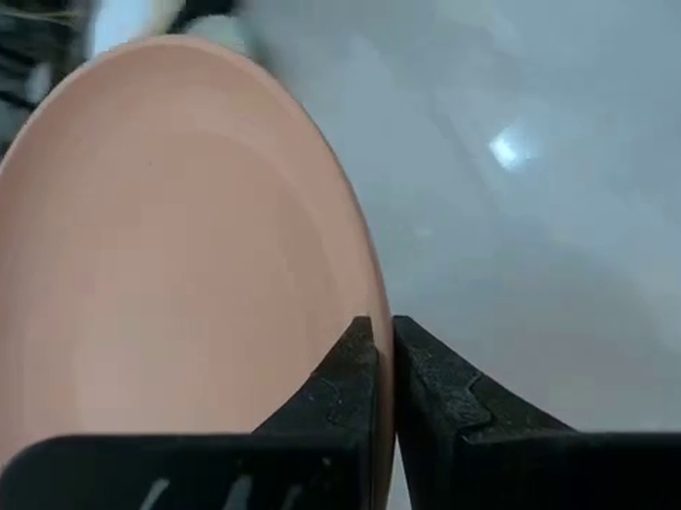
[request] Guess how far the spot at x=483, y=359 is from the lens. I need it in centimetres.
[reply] about 23.2cm
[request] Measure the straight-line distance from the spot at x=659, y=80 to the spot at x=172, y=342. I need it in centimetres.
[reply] about 22.5cm
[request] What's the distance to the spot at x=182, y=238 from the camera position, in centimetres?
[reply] about 15.9cm
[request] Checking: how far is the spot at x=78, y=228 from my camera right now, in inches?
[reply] about 7.2in
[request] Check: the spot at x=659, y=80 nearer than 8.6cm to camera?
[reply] nope
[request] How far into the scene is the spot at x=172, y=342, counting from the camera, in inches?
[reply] about 6.3in
